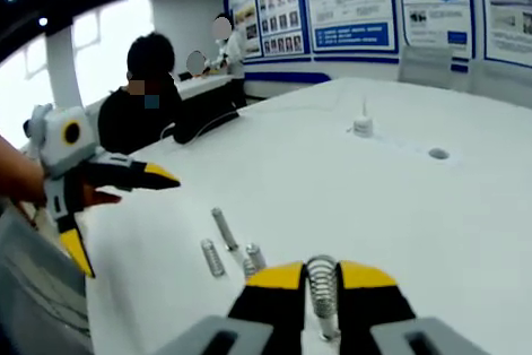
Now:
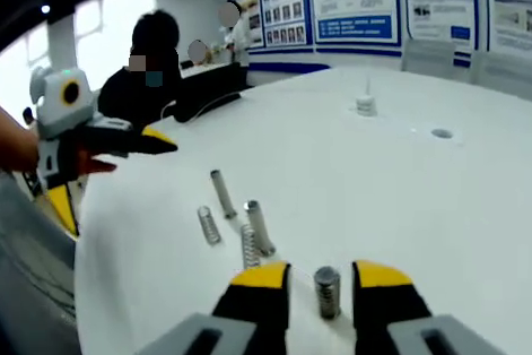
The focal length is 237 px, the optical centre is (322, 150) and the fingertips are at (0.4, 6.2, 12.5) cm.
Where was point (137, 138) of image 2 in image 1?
[140, 175]
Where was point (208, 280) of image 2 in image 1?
[214, 310]
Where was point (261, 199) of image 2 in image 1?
[260, 235]
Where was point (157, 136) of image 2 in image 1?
[160, 173]
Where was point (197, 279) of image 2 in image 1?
[203, 308]
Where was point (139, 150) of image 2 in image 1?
[143, 186]
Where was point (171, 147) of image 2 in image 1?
[173, 183]
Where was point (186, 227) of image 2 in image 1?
[191, 257]
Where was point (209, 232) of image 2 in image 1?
[213, 264]
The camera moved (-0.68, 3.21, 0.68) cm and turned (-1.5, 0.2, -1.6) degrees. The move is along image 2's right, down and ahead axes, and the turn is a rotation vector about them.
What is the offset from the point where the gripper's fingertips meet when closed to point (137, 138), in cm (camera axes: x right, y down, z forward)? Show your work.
Match in image 1: (140, 175)
Lens distortion: too large to triangulate
Depth by eye ≈ 20.4 cm
Right of the camera ≈ -20.5 cm
Down from the camera ≈ -1.3 cm
Offset = (right, down, depth) - fingertips = (-20.5, -1.3, 20.4) - (0.4, 6.2, 12.5) = (-20.9, -7.5, 7.9) cm
Between the fingers? no
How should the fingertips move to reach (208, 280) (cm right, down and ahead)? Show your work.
Match in image 1: (214, 310)
Lens distortion: too large to triangulate
Depth by eye ≈ 16.9 cm
Right of the camera ≈ -10.1 cm
Down from the camera ≈ 11.5 cm
Offset = (right, down, depth) - fingertips = (-10.1, 11.5, 16.9) - (0.4, 6.2, 12.5) = (-10.5, 5.3, 4.4) cm
Between the fingers? no
